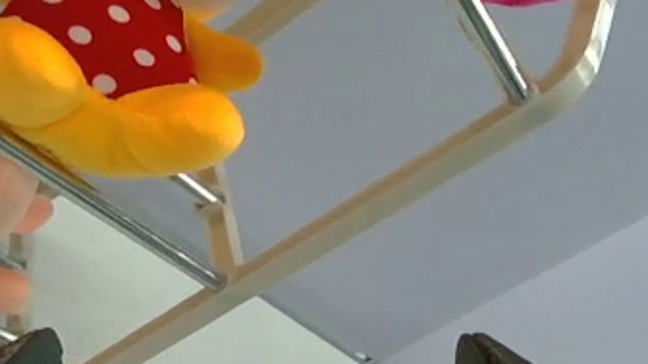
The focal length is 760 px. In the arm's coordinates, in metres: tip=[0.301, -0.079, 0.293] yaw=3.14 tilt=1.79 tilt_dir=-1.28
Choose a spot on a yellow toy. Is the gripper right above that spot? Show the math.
Yellow toy: at (101, 20)
Where the gripper would land: below the image
Error right in the image ≈ -0.061 m
Error up in the image ≈ 0.159 m
Image right, in the arm's axes = (cos(yaw), sin(yaw)) = (cos(3.14), sin(3.14)) = (-1.000, 0.002)
Image up, in the arm's axes = (-sin(yaw), cos(yaw)) = (-0.002, -1.000)
Move = error right * image right + error up * image up = -0.061 * (-1.000, 0.002) + 0.159 * (-0.002, -1.000) = (0.061, -0.159) m
Target = tip + move = (0.301, -0.079) + (0.061, -0.159) = (0.362, -0.238) m
Length of the move = sqrt(0.061^2 + (-0.159)^2) = 0.170 m
Lined up (within 0.02 m)? 0.170 >= 0.02, so no
